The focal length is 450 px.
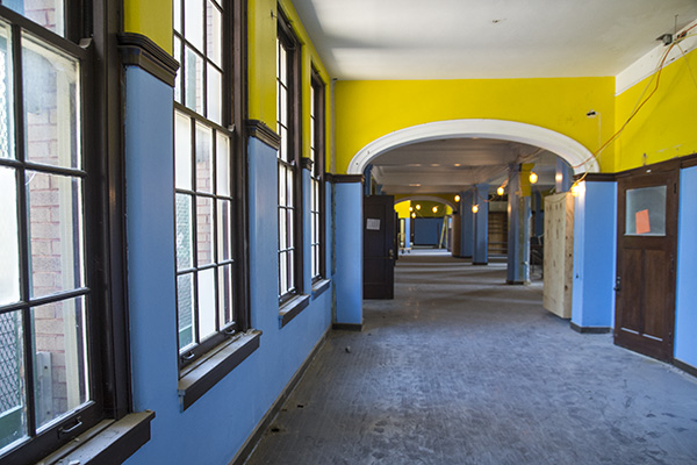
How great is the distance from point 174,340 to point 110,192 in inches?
28.4

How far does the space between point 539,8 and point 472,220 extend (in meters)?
16.1

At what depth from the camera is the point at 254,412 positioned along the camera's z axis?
302cm

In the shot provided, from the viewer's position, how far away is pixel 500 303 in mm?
8523

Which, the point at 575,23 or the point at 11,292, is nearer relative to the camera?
the point at 11,292

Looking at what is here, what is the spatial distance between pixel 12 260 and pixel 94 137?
50 cm

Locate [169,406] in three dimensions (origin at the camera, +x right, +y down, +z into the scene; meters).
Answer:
(-0.76, 0.74, 1.90)

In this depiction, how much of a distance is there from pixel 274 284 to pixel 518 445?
6.78 feet

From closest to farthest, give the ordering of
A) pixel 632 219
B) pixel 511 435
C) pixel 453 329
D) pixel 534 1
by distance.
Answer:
pixel 511 435, pixel 534 1, pixel 632 219, pixel 453 329

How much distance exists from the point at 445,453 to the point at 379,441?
1.50ft

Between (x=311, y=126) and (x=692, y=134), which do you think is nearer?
(x=692, y=134)

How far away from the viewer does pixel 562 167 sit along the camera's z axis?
7477 millimetres

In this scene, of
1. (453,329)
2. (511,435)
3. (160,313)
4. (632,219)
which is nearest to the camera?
(160,313)

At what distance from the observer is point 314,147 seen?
5738 mm

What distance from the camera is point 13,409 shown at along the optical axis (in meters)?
1.27

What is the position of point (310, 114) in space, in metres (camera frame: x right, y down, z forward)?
(-0.44, -1.38, 5.23)

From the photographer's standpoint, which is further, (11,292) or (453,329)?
(453,329)

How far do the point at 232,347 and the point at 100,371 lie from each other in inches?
41.0

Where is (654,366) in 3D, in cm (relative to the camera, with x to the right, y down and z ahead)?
(325, 143, 474)

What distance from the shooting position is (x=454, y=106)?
6121 millimetres

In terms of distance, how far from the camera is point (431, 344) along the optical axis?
5684 millimetres

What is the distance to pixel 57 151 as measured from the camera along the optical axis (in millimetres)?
1439

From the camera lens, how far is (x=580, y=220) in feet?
20.3
